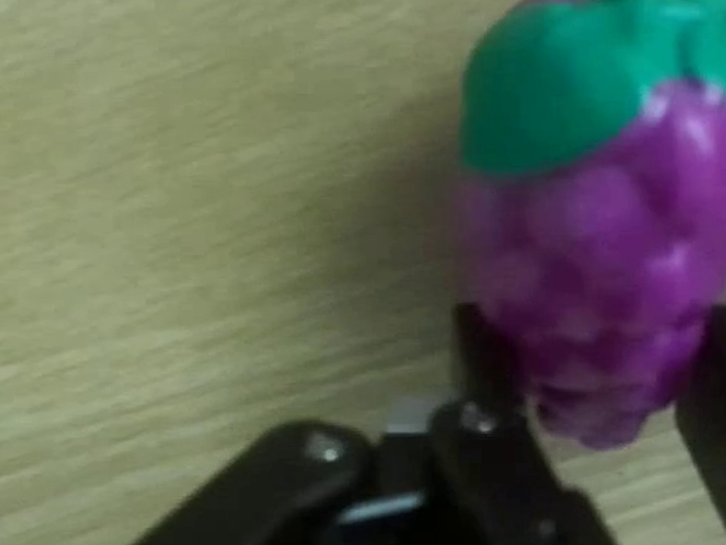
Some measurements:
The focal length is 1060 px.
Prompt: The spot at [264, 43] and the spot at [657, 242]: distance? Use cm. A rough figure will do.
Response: About 7 cm

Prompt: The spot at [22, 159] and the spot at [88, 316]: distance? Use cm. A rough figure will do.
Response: About 3 cm

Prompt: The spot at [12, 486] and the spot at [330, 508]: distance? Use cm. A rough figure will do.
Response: About 9 cm

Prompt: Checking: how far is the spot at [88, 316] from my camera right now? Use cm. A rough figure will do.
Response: About 18 cm

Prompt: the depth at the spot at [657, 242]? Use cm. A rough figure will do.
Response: About 13 cm

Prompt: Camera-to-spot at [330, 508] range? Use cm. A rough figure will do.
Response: About 11 cm

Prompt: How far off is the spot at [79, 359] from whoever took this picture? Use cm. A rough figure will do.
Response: About 18 cm

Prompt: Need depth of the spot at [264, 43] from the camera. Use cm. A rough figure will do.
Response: About 16 cm

